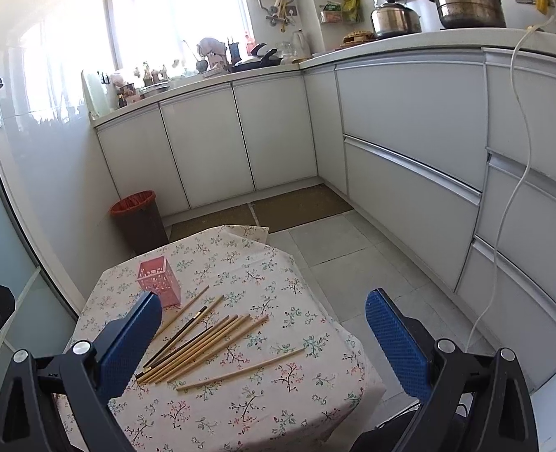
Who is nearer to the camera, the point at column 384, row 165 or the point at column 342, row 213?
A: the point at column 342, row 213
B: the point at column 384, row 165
B

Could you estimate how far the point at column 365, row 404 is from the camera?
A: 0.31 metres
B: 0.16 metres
A

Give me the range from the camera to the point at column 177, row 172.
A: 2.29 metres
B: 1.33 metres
B

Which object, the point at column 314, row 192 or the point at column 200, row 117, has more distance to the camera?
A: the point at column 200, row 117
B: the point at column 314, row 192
B

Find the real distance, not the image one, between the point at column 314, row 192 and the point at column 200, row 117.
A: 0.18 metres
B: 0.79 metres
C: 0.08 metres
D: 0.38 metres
B

